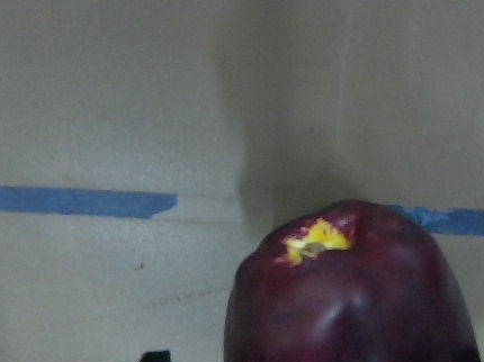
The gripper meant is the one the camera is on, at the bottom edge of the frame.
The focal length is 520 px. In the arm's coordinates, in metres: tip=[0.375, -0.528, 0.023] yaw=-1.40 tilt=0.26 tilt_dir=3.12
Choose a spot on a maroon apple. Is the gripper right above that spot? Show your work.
Maroon apple: pixel (350, 345)
Going straight down, the gripper lands at: (326, 304)
Offset right in the image ≈ 0.005 m
Offset up in the image ≈ 0.028 m (as if seen from straight overhead; perspective puts the point's pixel below the landing spot)
Image right, in the arm's axes = (cos(yaw), sin(yaw)) = (cos(-1.40), sin(-1.40)) = (0.170, -0.985)
Image up, in the arm's axes = (-sin(yaw), cos(yaw)) = (0.985, 0.170)
Move = offset right × image right + offset up × image up = 0.005 × (0.170, -0.985) + 0.028 × (0.985, 0.170) = (0.028, 0.000) m
Target = tip + move = (0.375, -0.528) + (0.028, 0.000) = (0.403, -0.528) m
Length of the move = √(0.028² + 0.000²) = 0.028 m
Lined up (within 0.02 m)? 0.028 ≥ 0.02, so no
